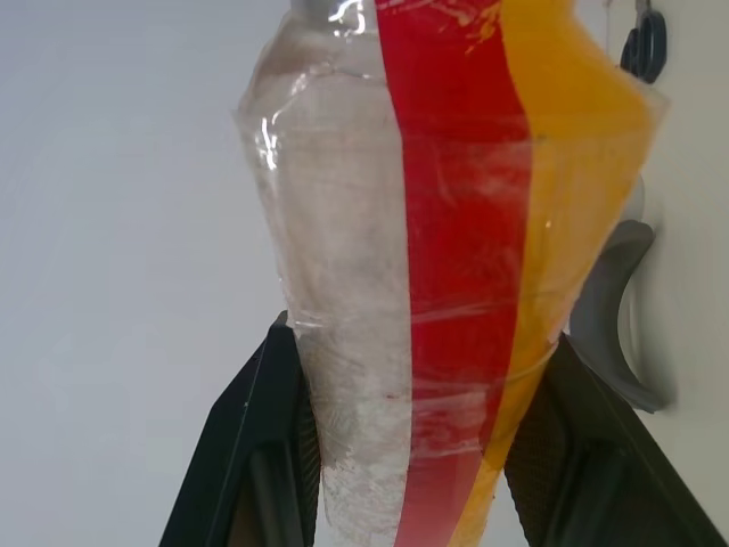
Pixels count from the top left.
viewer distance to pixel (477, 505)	7.9 centimeters
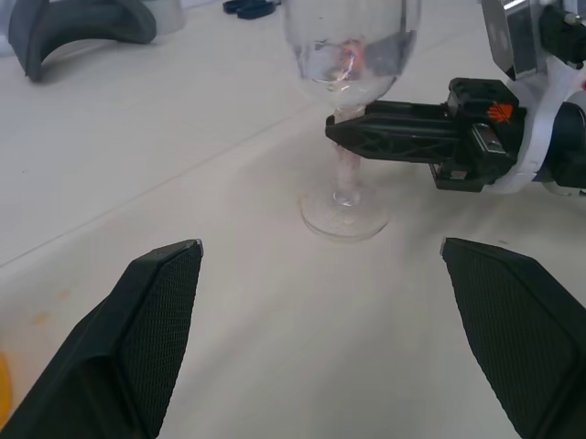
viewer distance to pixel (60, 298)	22.3 centimeters
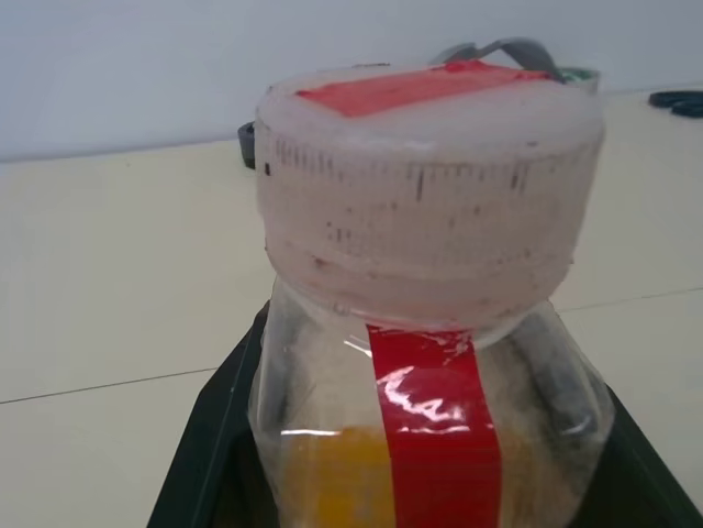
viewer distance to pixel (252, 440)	6.2 centimeters
